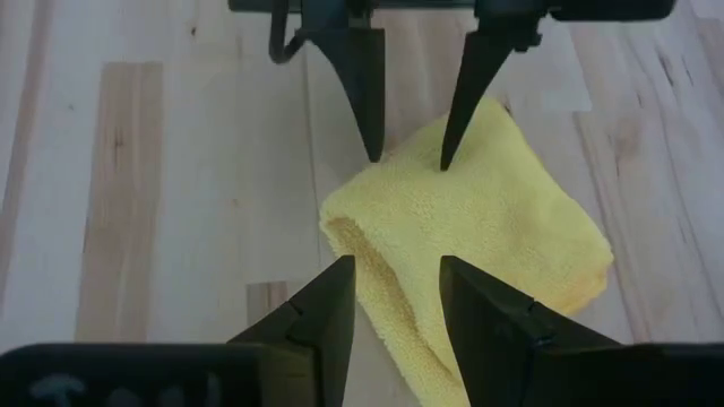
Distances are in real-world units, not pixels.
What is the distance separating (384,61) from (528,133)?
0.131m

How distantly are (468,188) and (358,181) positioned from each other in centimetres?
6.6

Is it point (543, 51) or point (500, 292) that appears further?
point (543, 51)

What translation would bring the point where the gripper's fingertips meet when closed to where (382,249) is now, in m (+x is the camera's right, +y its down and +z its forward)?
(0.000, 0.006, 0.093)

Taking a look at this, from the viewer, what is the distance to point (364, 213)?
0.207 metres

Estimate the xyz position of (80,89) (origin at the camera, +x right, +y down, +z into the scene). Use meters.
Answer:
(-0.182, -0.074, 0.232)

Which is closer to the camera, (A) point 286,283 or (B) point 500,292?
(B) point 500,292

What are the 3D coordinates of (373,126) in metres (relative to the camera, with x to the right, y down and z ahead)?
(0.005, -0.043, 0.201)

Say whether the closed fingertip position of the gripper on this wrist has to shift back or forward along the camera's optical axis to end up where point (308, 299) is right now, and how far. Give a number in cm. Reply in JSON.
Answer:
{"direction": "back", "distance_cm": 3.4}

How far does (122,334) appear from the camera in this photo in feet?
0.650

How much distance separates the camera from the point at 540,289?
0.211 meters

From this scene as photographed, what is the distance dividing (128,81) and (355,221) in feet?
0.582

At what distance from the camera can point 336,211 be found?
21.5 centimetres

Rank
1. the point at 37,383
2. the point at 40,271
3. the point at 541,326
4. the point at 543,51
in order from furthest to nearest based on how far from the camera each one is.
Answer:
the point at 543,51 > the point at 40,271 > the point at 541,326 > the point at 37,383

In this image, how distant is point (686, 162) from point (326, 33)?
294 mm

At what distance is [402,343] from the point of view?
203 millimetres

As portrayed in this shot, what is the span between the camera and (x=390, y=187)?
21.1 cm

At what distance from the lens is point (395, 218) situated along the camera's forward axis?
20.6cm

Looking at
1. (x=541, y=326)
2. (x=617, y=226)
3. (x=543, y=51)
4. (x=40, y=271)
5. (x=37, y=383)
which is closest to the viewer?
(x=37, y=383)

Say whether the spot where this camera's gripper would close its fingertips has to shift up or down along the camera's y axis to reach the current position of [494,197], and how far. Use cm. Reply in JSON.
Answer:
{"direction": "up", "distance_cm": 2.3}

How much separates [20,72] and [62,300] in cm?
14.8

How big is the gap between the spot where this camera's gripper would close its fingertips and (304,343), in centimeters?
5.5

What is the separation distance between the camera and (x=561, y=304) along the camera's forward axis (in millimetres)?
214

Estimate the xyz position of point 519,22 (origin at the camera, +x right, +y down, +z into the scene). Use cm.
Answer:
(6.6, -7.8, 15.5)

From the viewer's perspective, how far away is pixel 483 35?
0.515 feet

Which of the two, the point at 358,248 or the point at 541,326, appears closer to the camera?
the point at 541,326

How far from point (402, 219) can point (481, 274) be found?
0.116 meters
